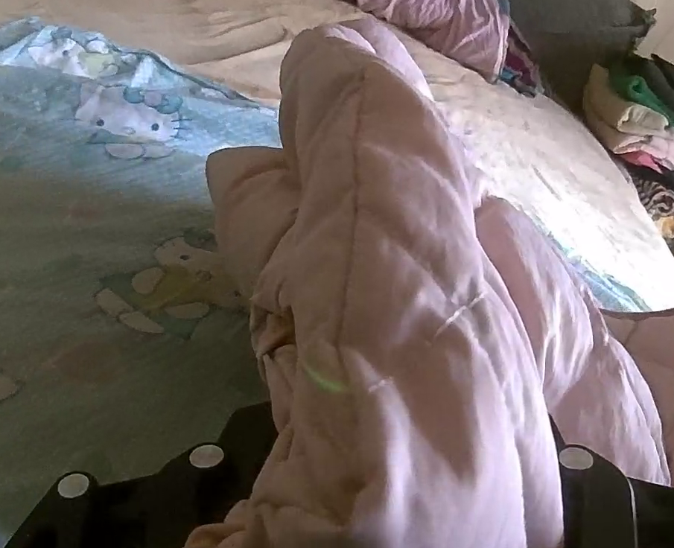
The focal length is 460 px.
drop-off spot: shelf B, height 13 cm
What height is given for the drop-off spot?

13 cm

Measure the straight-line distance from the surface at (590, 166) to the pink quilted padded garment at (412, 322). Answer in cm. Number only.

125.7

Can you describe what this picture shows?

A puffy pink quilted item is held up close to the camera between black gripper parts, above a bed with a blue-green cartoon cat sheet, with a pile of folded cloth at the upper right.

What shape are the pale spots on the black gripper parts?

The pale spots are round, close to oval as seen from this angle.

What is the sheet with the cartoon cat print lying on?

The cartoon cat sheet is lying on the bed.

